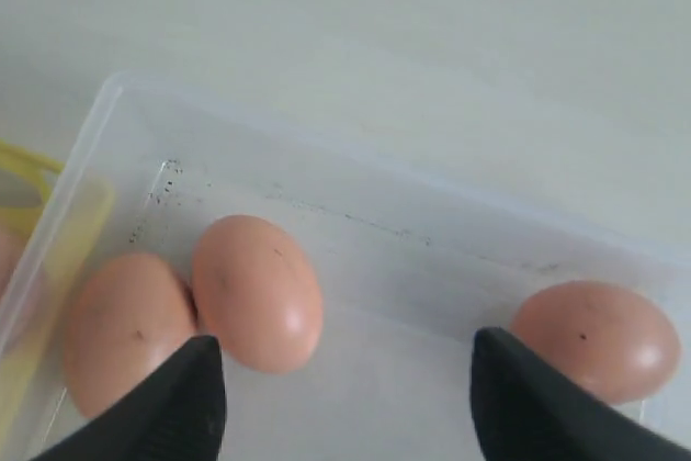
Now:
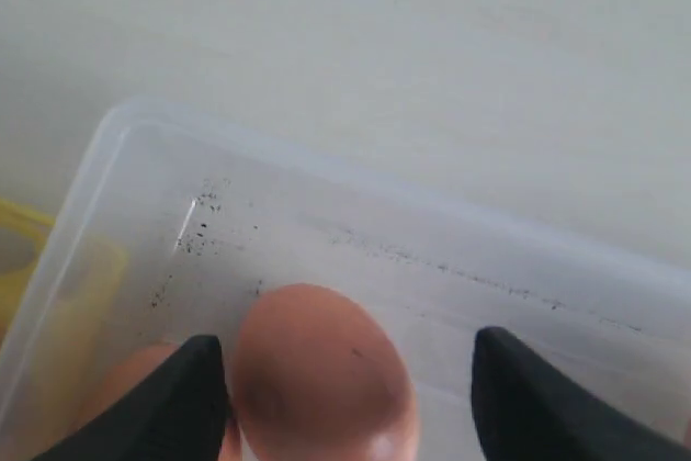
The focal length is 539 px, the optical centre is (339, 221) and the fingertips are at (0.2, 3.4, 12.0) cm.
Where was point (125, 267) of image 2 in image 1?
[112, 205]
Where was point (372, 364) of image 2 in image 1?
[289, 261]
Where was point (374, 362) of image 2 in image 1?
[291, 260]
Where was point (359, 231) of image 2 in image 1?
[287, 188]
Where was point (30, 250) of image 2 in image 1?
[36, 189]
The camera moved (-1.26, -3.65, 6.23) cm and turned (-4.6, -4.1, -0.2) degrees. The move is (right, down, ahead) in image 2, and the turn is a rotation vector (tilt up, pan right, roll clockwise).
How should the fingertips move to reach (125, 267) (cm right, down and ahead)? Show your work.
In image 1: (112, 205)
Lens distortion: small
Without the rotation = (112, 205) rotated by (4.6, 4.1, 0.2) degrees = (155, 162)
Parallax in y = 162 - 267 = -105 px
Pixels from centre = 162 - 221 = -59 px
Depth = (focal length * move down - pixels from centre * move ahead) / parallax = (539 * (-3.65) - (-59) * 6.23) / (-105) = (-1967.35 - (-367.57)) / (-105) = -1599.78 / (-105) = 15.2 cm
Right of the camera = (x - centre x) * depth / focal length = (125 - 339) * 15.2 / 539 = -6.0 cm
Down from the camera = (y - centre y) * depth / focal length = (267 - 221) * 15.2 / 539 = 1.3 cm
From the fingertips = (right, down, depth) - fingertips = (-6.0, 1.3, 15.2) - (0.2, 3.4, 12.0) = (-6.2, -2.1, 3.2) cm
Would closing now pinch that exact spot? no
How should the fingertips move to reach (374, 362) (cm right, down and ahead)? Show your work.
In image 1: (291, 260)
Lens distortion: small
Without the rotation = (291, 260) rotated by (4.6, 4.1, 0.2) degrees = (330, 216)
Parallax in y = 216 - 362 = -146 px
Pixels from centre = 216 - 221 = -5 px
Depth = (focal length * move down - pixels from centre * move ahead) / parallax = (539 * (-3.65) - (-5) * 6.23) / (-146) = (-1967.35 - (-31.15)) / (-146) = -1936.2 / (-146) = 13.3 cm
Right of the camera = (x - centre x) * depth / focal length = (374 - 339) * 13.3 / 539 = 0.9 cm
Down from the camera = (y - centre y) * depth / focal length = (362 - 221) * 13.3 / 539 = 3.5 cm
From the fingertips = (right, down, depth) - fingertips = (0.9, 3.5, 13.3) - (0.2, 3.4, 12.0) = (0.7, 0.1, 1.3) cm
Would closing now pinch that exact spot? maybe
